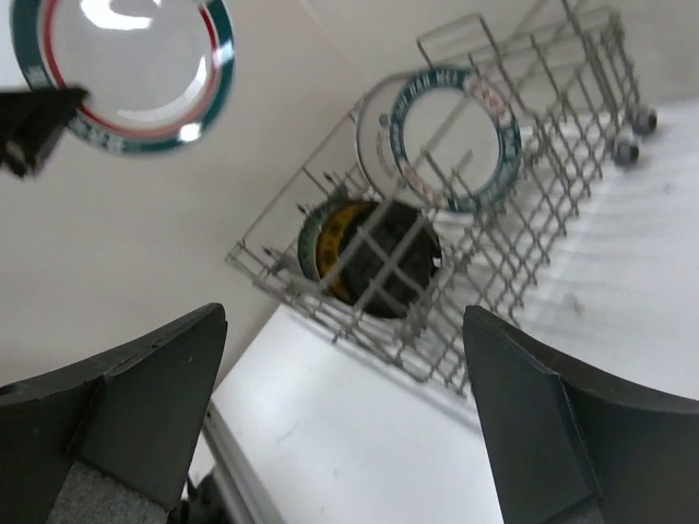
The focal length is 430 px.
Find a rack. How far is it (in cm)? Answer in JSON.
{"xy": [564, 75], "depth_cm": 57.2}
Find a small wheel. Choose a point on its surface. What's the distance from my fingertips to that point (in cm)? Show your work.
Where the fingertips would meet: pixel (342, 314), depth ≈ 14.9 cm
Small wheel: pixel (644, 117), depth ≈ 50.7 cm
Forward = object depth − fingertip depth = 50.7 − 14.9 = 35.8 cm
Right of the fingertips ≈ 34.8 cm
Down from the fingertips ≈ -18.9 cm
Straight-line distance = √(forward² + right² + down²) = √(35.8² + 34.8² + (-18.9)²) = 53.4 cm
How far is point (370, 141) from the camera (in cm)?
58.9
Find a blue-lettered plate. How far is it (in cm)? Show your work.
Position in the image: (154, 60)
Opposite edges: (24, 77), (233, 77)
Apparent size = 233 − 24 = 209 px
Actual size ≈ 18.4 cm
Distance from the camera = focal length × actual size ÷ apparent size = 430 × 18.4 ÷ 209 = 37.9 cm
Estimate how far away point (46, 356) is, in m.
0.676
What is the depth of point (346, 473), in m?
0.500
